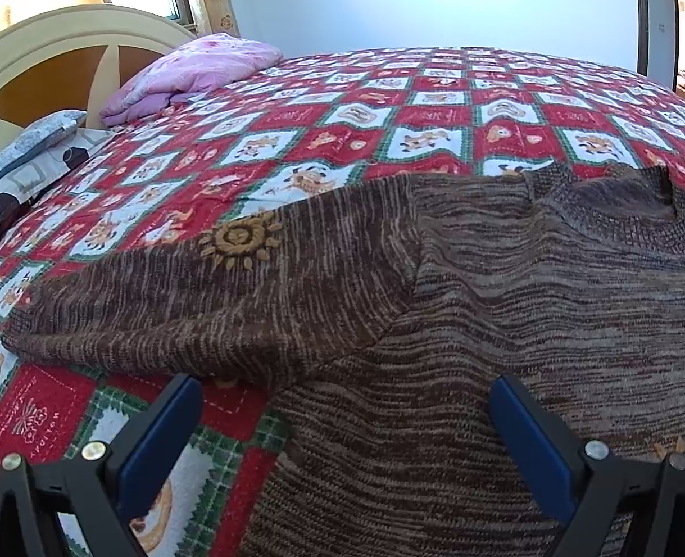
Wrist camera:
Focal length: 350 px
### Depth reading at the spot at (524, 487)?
8.5cm

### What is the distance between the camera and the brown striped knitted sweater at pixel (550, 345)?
12.1cm

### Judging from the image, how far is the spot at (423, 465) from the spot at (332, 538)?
3.9cm

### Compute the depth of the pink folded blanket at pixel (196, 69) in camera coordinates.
81.6cm

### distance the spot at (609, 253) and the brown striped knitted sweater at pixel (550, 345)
8.2cm

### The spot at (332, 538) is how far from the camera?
8.7cm

